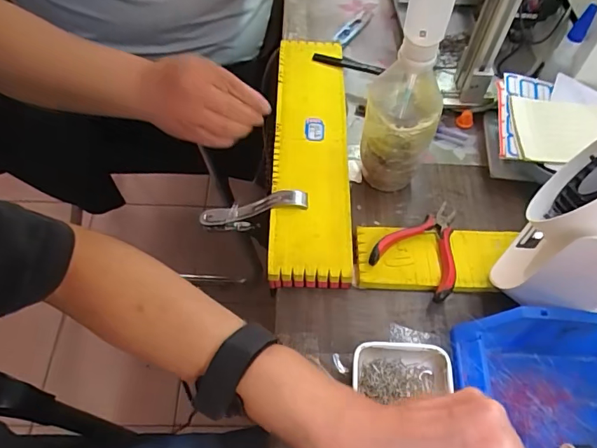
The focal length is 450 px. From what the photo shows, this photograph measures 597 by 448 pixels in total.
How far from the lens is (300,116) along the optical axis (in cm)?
54.4

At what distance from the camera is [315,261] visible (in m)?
0.423

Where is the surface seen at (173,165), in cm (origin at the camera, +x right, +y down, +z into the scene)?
(-23.5, -10.5, 89.0)

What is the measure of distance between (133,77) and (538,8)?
1.546 feet

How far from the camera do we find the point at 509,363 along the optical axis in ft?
1.268

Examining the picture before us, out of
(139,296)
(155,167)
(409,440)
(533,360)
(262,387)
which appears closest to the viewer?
(409,440)

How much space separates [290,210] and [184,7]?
0.392m

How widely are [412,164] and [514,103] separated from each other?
15.6cm

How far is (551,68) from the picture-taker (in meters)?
0.549

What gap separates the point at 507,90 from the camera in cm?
52.3

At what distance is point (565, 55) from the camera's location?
530 mm

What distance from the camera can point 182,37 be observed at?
701 millimetres

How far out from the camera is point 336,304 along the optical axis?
421 mm

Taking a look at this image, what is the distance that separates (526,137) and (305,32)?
0.358 metres

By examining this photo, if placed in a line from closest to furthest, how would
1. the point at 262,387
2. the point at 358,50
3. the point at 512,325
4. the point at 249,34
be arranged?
the point at 262,387 → the point at 512,325 → the point at 358,50 → the point at 249,34

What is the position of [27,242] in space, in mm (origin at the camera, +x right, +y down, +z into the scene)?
(-172, 14, 297)

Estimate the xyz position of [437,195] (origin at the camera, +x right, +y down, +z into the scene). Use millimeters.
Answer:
(161, -31, 517)

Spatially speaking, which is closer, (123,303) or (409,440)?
(409,440)

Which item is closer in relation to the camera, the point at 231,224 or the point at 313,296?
the point at 313,296

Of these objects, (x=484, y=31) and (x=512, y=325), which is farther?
(x=484, y=31)

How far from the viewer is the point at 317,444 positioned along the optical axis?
24.6cm

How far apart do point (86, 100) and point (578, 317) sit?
1.728 ft

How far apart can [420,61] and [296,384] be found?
11.36 inches
